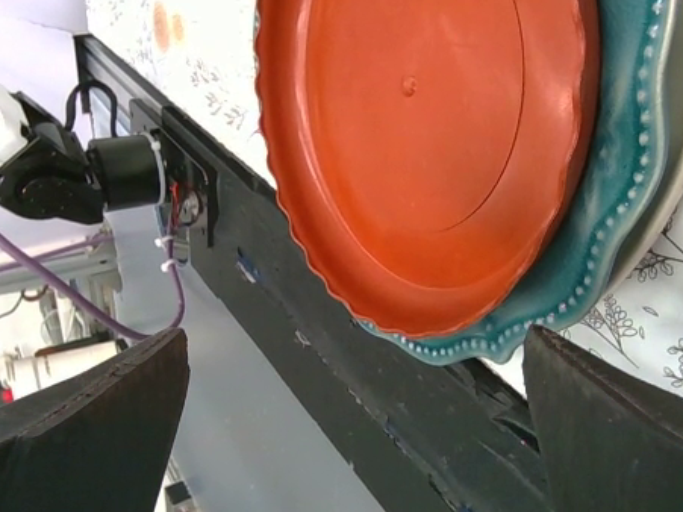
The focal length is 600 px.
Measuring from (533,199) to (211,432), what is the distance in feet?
1.744

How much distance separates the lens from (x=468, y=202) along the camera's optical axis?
195 mm

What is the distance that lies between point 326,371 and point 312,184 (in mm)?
141

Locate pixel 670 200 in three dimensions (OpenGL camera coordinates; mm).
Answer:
(84, 14, -149)

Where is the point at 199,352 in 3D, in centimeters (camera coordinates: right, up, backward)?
(-14.1, -9.6, -59.6)

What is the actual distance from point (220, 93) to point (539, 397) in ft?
1.115

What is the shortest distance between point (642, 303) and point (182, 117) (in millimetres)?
418

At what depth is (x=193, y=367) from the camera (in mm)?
624

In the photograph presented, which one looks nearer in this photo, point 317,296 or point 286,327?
point 317,296

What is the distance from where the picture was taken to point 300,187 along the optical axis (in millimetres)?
270

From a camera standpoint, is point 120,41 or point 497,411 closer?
point 497,411

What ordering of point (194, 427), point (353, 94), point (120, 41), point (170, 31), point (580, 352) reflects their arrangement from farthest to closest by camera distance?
point (194, 427) → point (120, 41) → point (170, 31) → point (353, 94) → point (580, 352)

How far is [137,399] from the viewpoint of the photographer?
0.114m

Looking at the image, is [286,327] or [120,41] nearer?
[286,327]

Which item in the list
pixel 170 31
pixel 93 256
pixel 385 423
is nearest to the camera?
pixel 385 423

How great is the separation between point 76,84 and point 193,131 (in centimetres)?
35.5

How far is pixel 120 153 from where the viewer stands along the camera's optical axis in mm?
498

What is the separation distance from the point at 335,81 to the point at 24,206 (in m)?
0.310

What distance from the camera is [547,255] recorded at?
165mm

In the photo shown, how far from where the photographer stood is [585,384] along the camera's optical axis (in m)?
0.105

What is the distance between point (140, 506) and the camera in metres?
0.115

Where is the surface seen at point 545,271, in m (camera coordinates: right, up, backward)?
(0.058, -0.005, -0.166)

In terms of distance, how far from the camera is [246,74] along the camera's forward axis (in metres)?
0.372
